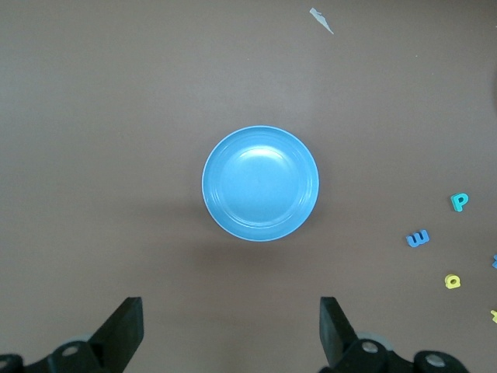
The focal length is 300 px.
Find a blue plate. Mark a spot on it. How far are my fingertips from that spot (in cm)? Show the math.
Where the fingertips would meet: at (232, 303), depth: about 16.4 cm
Blue plate: at (259, 178), depth: about 52.5 cm
Forward = object depth - fingertip depth = 52.5 - 16.4 = 36.1 cm
Right of the fingertips: about 2.6 cm
Down from the fingertips: about -8.2 cm
Total distance = sqrt(forward^2 + right^2 + down^2) = sqrt(36.1^2 + 2.6^2 + (-8.2)^2) = 37.1 cm
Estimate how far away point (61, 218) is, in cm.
53.4
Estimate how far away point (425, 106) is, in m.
0.517
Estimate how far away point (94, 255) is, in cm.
54.5
